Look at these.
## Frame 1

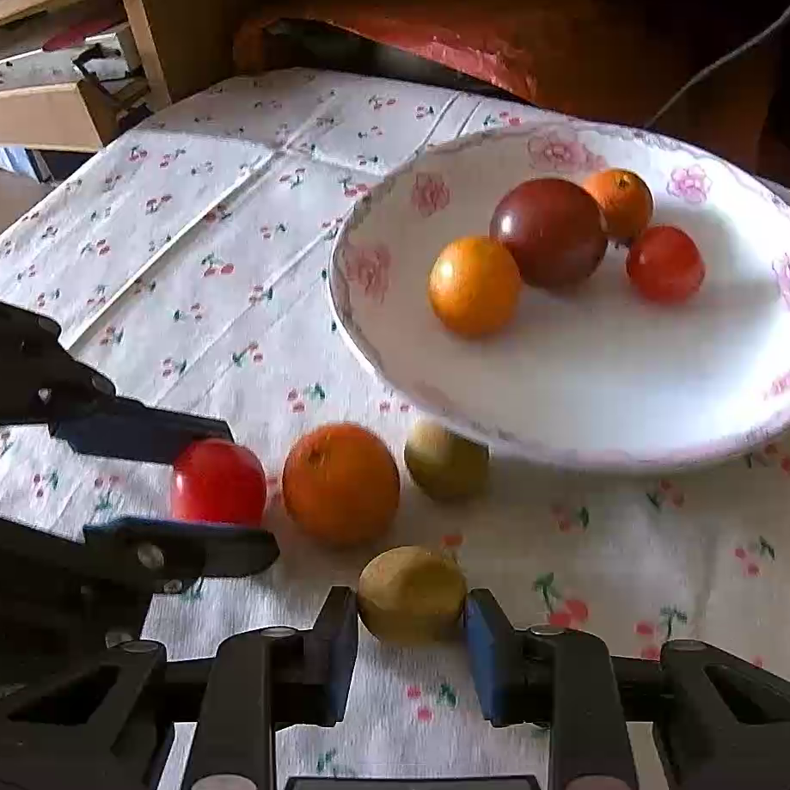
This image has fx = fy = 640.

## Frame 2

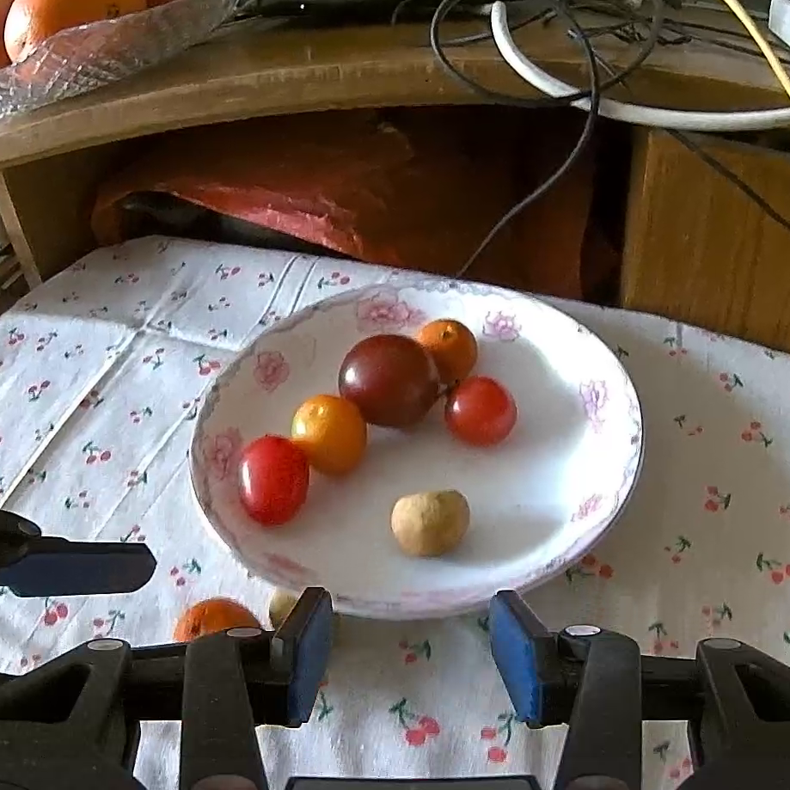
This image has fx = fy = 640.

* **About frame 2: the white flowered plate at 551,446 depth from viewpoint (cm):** 26.6
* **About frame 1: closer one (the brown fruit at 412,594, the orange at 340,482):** brown fruit
